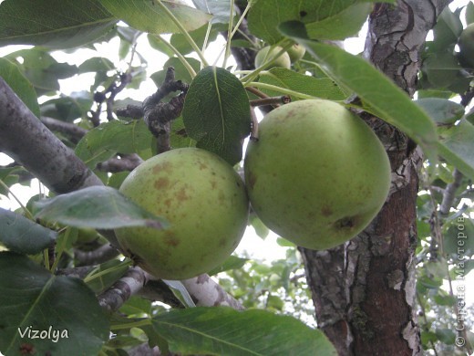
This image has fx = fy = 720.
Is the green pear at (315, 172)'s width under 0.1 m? yes
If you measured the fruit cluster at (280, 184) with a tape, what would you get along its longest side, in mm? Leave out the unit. 123
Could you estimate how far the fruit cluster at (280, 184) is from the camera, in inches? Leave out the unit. 12.3
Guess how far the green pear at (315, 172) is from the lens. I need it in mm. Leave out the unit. 306
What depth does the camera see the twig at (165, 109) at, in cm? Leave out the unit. 36.2
